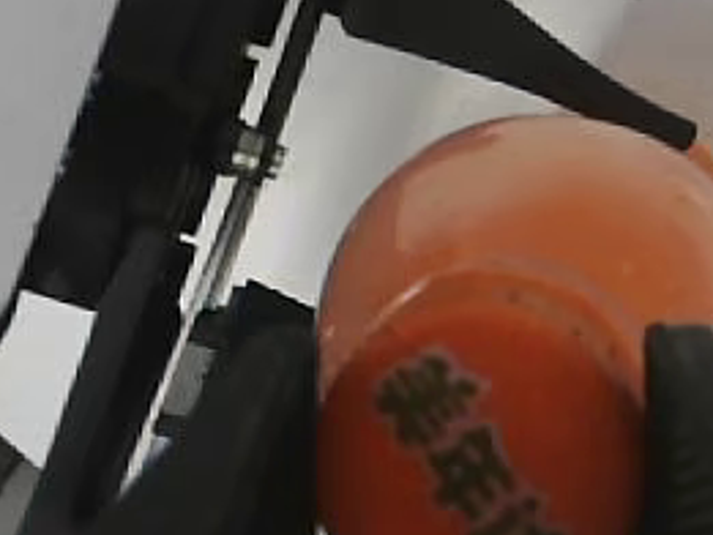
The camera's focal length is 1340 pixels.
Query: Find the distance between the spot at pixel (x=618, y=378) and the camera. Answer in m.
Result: Depth: 0.115 m.
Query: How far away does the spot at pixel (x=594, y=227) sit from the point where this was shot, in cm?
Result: I'd estimate 14.6 cm.
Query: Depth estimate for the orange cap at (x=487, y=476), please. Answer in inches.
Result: I'd say 4.5 in.
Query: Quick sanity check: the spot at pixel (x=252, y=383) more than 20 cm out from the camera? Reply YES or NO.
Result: NO
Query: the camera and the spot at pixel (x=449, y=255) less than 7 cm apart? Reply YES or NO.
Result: NO
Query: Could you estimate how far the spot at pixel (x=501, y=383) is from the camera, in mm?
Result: About 114 mm.
